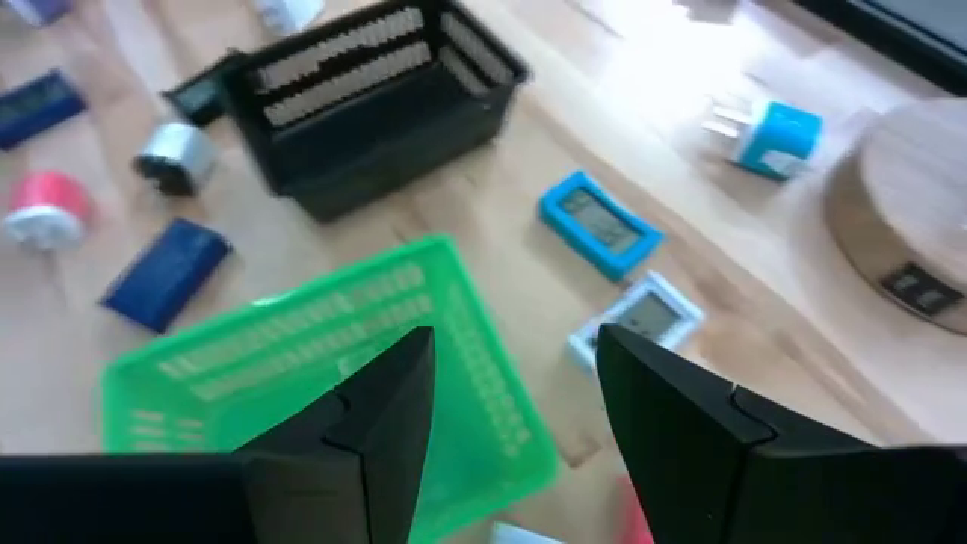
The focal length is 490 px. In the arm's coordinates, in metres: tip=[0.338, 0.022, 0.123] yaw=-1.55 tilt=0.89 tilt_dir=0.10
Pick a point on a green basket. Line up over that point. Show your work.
Green basket: at (222, 378)
Where the gripper would land: (530, 434)
Error right in the picture ≈ -0.139 m
Error up in the picture ≈ 0.031 m
Picture right, in the arm's axes = (cos(yaw), sin(yaw)) = (cos(-1.55), sin(-1.55)) = (0.021, -1.000)
Picture up, in the arm's axes = (-sin(yaw), cos(yaw)) = (1.000, 0.021)
Move = error right * picture right + error up * picture up = -0.139 * (0.021, -1.000) + 0.031 * (1.000, 0.021) = (0.028, 0.140) m
New position = tip + move = (0.338, 0.022) + (0.028, 0.140) = (0.366, 0.162) m
Length of the move = sqrt(0.028^2 + 0.140^2) = 0.143 m
Lined up already (within 0.02 m)? 0.143 >= 0.02, so no
